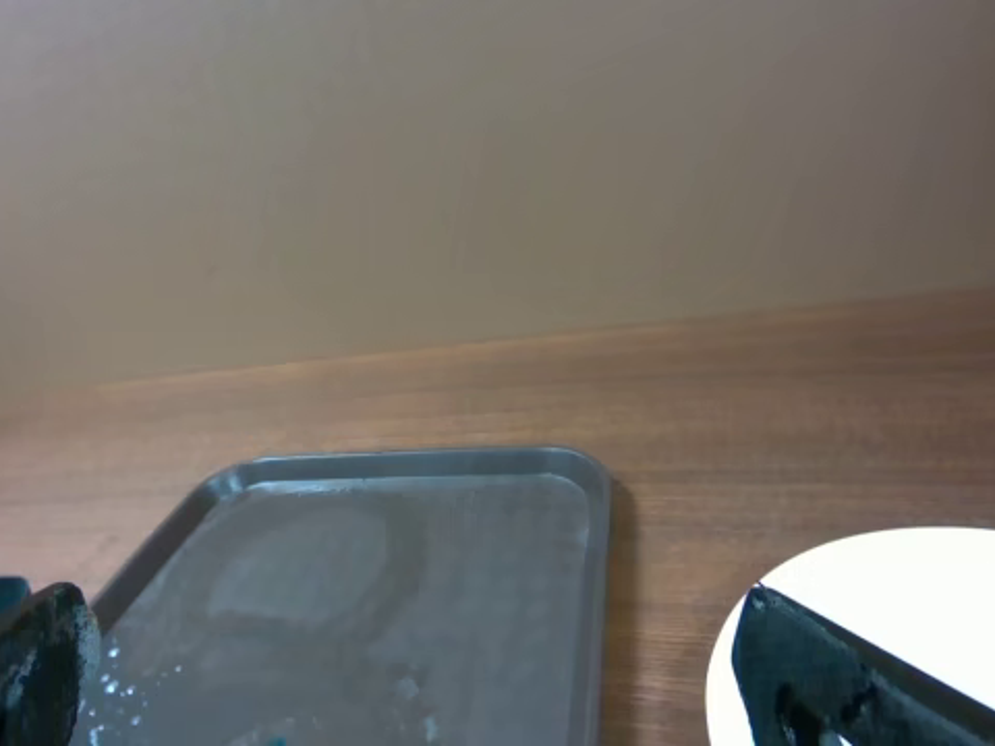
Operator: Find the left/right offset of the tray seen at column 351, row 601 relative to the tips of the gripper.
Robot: 3.5 centimeters to the left
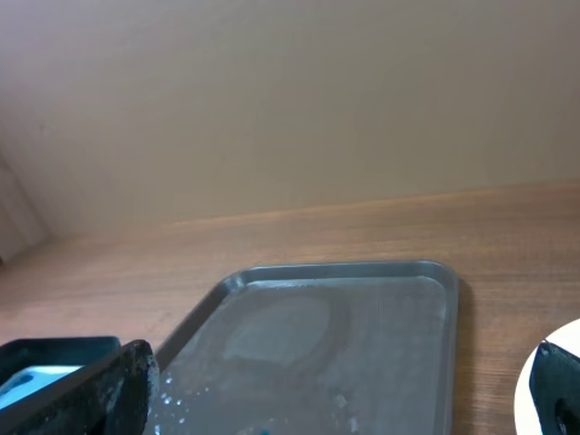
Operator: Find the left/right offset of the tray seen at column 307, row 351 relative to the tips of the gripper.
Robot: 3.5 centimeters to the left
